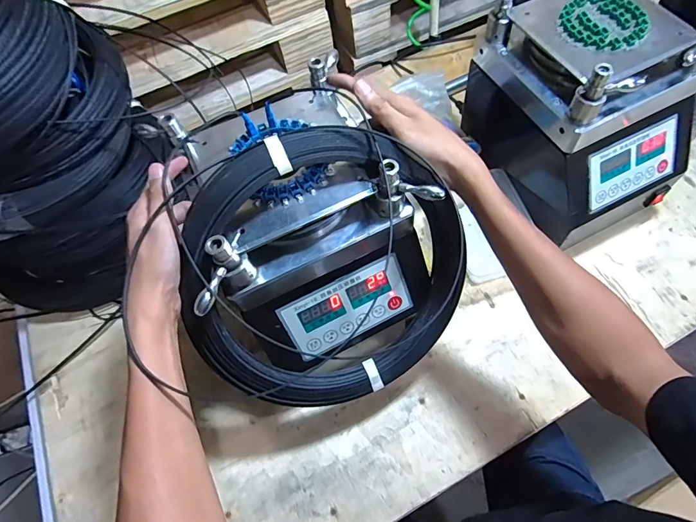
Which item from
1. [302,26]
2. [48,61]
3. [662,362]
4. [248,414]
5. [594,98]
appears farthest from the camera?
[302,26]

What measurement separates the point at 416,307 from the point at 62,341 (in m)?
0.567

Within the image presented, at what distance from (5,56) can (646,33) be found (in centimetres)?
72.8

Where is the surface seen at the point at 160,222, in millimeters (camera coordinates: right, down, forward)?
(-168, -35, 385)

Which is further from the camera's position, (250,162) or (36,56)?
(36,56)

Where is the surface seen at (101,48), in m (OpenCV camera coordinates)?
(-0.329, -0.285, 0.577)

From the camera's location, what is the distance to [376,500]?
52.7 cm

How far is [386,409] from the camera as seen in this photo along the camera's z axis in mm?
575

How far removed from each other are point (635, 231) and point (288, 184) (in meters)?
0.602

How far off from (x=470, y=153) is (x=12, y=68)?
497 mm

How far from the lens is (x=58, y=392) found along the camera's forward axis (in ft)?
2.117

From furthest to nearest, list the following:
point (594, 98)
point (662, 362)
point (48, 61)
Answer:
point (48, 61)
point (594, 98)
point (662, 362)

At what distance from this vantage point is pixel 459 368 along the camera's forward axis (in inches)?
23.17

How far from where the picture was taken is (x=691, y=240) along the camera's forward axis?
63.2 cm

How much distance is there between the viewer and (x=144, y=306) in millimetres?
364

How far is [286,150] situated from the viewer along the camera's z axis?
0.383 meters

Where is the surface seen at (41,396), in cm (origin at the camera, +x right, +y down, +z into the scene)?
(-45.0, 20.1, 64.4)

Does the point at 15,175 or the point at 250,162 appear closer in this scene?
the point at 250,162

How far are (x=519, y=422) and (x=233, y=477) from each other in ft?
1.296

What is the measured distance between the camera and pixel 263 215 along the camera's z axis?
416mm

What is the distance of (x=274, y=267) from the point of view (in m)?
0.433

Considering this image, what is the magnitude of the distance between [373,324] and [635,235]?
1.624 ft
